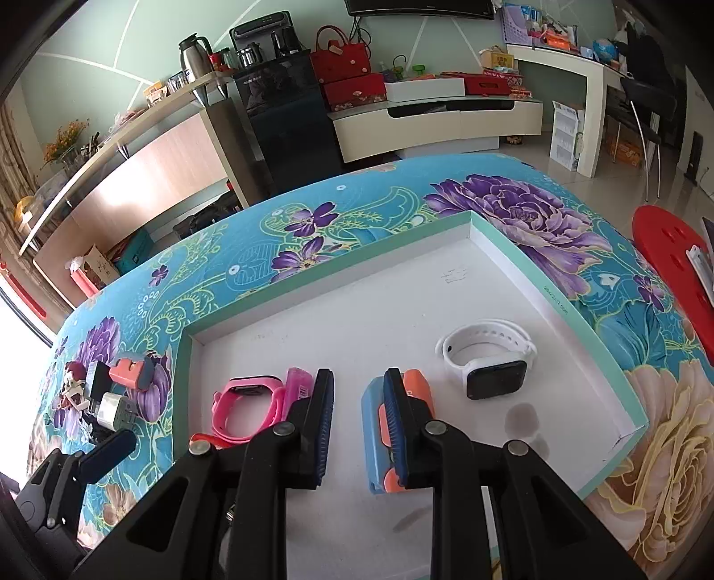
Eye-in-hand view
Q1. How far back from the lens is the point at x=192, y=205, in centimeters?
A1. 137.6

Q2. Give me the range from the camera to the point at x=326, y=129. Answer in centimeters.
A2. 101.0

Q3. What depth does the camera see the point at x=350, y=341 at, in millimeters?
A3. 203

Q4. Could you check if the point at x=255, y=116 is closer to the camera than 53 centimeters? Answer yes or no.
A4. no

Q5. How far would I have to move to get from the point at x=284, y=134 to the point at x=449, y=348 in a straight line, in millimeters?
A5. 1179

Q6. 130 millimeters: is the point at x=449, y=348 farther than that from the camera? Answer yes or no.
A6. yes

